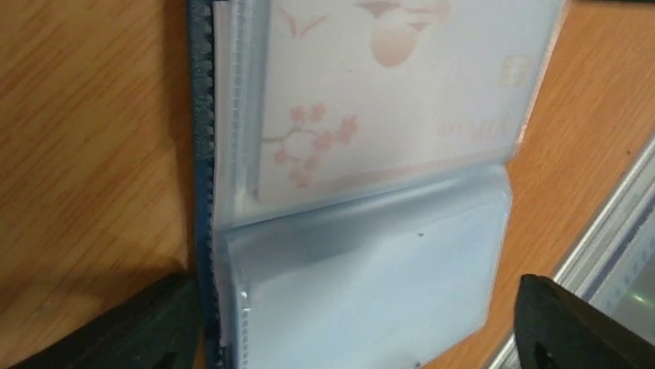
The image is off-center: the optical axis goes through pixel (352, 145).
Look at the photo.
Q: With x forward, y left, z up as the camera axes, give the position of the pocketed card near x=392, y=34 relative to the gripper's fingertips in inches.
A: (-0.2, -0.3, 2.2)
